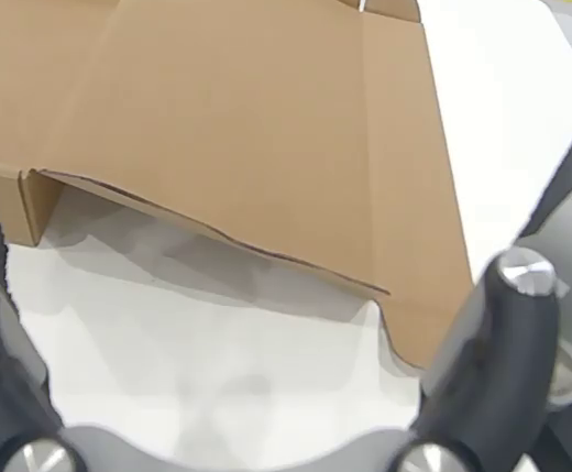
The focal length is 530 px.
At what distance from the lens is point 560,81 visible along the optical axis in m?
0.500

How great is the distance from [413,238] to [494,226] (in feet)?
0.224

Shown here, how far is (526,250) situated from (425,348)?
0.235 metres

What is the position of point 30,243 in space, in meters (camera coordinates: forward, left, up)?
(0.295, 0.145, -0.006)

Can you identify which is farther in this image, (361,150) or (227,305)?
(361,150)

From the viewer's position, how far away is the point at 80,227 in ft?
1.022

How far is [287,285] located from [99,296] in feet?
0.352

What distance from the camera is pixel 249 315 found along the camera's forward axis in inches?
12.15

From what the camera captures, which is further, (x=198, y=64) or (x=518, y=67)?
(x=518, y=67)

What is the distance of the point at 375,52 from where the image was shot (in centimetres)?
46.0

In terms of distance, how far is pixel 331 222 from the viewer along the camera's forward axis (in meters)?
0.337

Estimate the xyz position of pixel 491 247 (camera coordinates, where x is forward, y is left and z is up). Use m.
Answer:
(0.374, -0.138, -0.007)

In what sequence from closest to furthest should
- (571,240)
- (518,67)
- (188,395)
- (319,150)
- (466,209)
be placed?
(571,240), (188,395), (319,150), (466,209), (518,67)

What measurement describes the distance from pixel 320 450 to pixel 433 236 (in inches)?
6.13

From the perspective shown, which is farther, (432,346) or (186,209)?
(432,346)

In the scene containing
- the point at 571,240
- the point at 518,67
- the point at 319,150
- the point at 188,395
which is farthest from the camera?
the point at 518,67

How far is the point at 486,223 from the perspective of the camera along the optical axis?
38.4cm

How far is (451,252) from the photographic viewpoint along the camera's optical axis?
36.0 centimetres

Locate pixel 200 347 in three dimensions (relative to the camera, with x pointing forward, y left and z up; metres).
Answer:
(0.293, 0.045, -0.058)

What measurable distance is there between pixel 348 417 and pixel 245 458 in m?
0.057

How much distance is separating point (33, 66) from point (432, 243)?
0.315m

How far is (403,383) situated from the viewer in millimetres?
308

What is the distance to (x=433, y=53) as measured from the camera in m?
0.489
